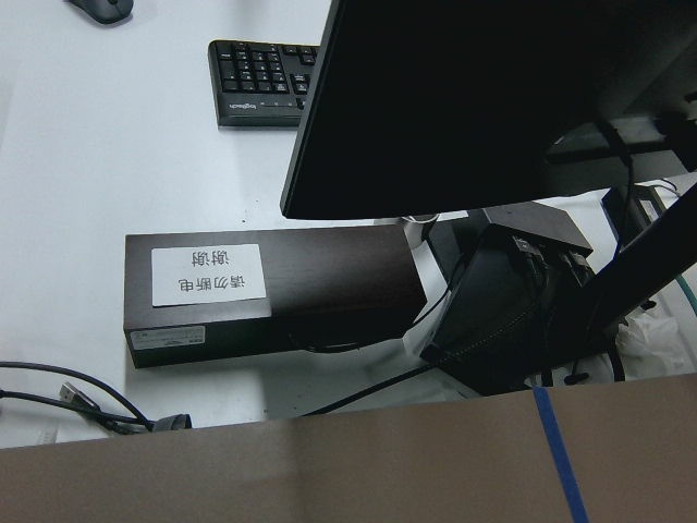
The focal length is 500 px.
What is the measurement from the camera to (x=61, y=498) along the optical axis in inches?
9.82

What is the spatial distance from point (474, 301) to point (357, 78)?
10.11 inches

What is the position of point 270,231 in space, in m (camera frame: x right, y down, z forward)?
(-0.064, -0.023, 0.414)

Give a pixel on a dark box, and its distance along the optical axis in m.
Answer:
(273, 293), 0.381 m

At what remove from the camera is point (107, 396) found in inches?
14.38

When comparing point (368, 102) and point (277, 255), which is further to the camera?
point (277, 255)

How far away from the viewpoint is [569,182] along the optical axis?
16.18 inches

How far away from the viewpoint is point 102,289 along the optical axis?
0.419m

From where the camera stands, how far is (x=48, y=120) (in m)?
0.508

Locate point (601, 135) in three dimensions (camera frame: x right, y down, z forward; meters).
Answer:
(0.183, -0.090, 0.363)

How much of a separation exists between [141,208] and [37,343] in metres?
0.153

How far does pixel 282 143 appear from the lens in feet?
1.869

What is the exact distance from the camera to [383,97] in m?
0.260

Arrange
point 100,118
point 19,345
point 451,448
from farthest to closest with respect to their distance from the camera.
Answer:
point 100,118 → point 19,345 → point 451,448

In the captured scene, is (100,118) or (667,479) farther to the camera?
(100,118)

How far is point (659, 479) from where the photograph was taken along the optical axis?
330 mm

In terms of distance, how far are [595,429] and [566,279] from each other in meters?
0.177

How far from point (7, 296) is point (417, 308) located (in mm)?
327

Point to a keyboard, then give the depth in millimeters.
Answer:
(263, 65), 612 millimeters

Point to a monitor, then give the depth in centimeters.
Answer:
(490, 99), 28.7 centimeters
